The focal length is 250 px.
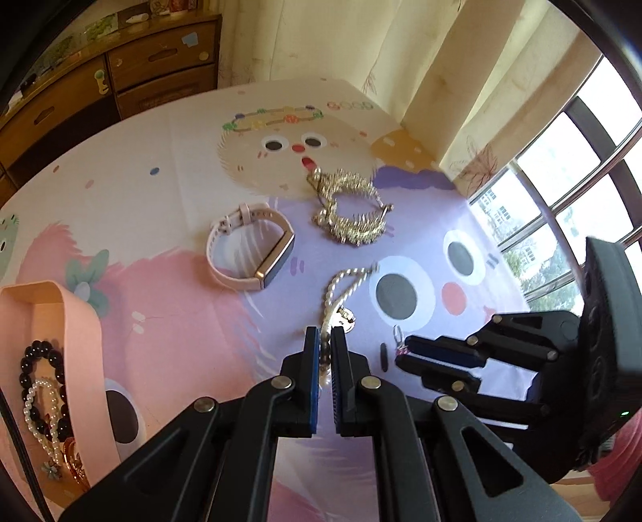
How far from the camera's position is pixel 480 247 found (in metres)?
0.253

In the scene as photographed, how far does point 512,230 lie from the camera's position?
0.357 m

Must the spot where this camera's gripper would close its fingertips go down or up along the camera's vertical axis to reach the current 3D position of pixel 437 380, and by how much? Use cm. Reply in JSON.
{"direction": "down", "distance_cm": 3.3}

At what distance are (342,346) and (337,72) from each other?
1.495 ft

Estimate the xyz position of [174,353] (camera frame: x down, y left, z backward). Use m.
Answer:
(0.056, 0.100, -0.143)

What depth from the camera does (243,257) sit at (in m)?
0.182

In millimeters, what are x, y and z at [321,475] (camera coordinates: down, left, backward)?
(144, -1, -132)

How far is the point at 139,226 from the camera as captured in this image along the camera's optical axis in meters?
0.169

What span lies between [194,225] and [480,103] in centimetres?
32.7

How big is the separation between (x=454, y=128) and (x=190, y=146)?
31.4 cm

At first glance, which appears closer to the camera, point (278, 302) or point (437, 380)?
point (437, 380)

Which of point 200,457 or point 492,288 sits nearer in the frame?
point 200,457

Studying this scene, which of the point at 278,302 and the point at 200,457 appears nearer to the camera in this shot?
the point at 200,457

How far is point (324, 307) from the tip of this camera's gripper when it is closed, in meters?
0.052

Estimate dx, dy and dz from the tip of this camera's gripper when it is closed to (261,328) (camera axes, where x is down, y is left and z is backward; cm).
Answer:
(0.4, 4.0, -3.5)

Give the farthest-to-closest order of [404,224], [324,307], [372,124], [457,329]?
[372,124], [404,224], [457,329], [324,307]

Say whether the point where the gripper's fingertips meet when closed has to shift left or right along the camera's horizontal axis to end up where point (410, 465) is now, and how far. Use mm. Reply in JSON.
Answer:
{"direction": "right", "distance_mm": 22}

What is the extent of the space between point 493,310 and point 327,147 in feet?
0.858

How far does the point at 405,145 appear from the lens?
0.965 feet

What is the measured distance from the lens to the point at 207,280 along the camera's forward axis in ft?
0.552

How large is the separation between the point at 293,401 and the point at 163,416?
0.403 ft

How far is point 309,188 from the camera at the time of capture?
22.2cm

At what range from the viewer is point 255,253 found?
18.5cm

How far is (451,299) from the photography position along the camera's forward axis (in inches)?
8.37

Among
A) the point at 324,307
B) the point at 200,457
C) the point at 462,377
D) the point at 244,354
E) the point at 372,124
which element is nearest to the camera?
the point at 200,457

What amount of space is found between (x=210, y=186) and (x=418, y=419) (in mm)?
226

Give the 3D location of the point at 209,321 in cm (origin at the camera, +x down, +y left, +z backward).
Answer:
(3.4, 7.7, -15.8)
